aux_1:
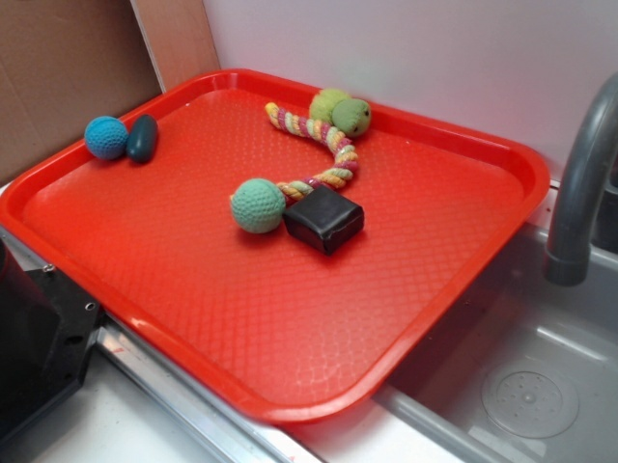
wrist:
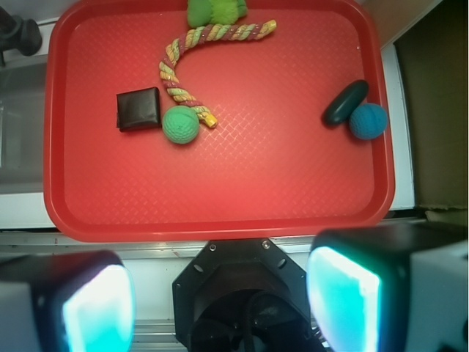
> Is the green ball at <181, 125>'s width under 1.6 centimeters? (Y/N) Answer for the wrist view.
N
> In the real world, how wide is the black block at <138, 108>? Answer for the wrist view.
5 centimeters
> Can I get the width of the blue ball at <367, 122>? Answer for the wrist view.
4 centimeters
